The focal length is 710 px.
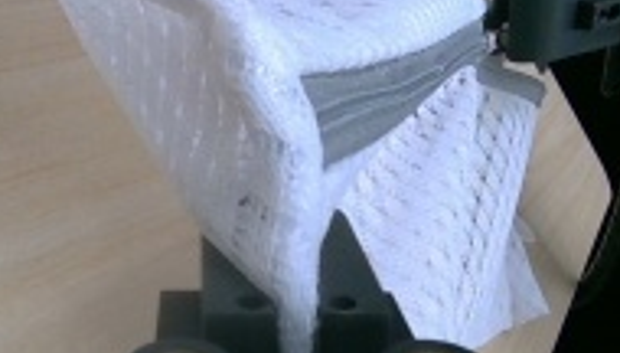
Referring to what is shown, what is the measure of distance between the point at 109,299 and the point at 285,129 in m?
0.100

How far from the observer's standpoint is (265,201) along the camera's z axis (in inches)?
3.51

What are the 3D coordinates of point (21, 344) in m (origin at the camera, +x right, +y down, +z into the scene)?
(-0.063, 0.037, 0.145)

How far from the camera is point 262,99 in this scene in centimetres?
8.9

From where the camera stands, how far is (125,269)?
0.177 metres

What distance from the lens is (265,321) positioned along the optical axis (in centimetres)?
7.9

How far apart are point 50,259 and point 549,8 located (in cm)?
15.2

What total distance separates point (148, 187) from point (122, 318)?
40 millimetres

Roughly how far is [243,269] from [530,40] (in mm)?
151

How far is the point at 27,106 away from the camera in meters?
0.170

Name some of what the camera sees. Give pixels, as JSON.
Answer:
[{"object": "grey zipper", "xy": [389, 96]}]

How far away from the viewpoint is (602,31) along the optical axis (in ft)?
0.722

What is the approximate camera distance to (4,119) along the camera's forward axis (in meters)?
0.163

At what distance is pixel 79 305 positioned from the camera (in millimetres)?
161

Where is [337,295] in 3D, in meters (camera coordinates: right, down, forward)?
(0.003, 0.014, 0.084)
